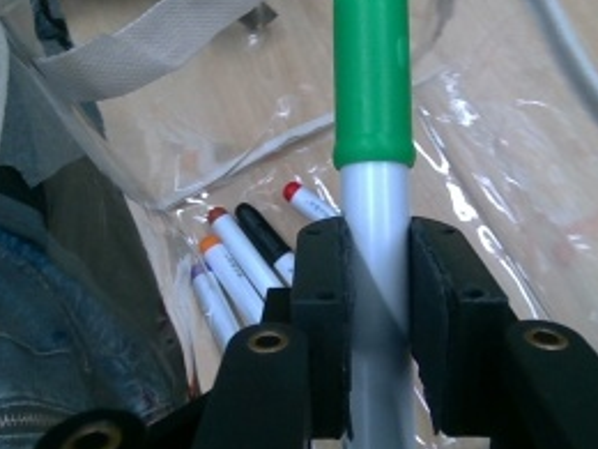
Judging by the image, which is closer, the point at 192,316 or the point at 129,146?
the point at 192,316

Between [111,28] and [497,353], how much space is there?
406mm

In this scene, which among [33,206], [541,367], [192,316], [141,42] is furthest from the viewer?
[33,206]

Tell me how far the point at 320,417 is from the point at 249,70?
33.4cm

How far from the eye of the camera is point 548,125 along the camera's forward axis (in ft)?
1.126

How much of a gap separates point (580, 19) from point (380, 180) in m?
0.361

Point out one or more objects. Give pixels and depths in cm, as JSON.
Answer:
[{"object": "green cap", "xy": [373, 61], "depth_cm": 11.1}]

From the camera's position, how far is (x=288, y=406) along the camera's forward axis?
0.059 m

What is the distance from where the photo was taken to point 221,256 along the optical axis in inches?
12.69

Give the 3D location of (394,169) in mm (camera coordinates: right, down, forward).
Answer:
(21, -12, 107)

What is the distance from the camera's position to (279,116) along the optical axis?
36.2cm

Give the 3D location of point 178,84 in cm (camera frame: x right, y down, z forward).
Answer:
(-8.8, -10.4, 37.6)

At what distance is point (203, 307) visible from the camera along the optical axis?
0.318 metres

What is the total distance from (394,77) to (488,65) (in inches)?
11.42

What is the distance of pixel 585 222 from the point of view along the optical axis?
32.1cm

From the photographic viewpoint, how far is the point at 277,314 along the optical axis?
3.46 inches

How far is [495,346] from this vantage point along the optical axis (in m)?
0.074

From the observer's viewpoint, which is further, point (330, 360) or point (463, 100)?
point (463, 100)
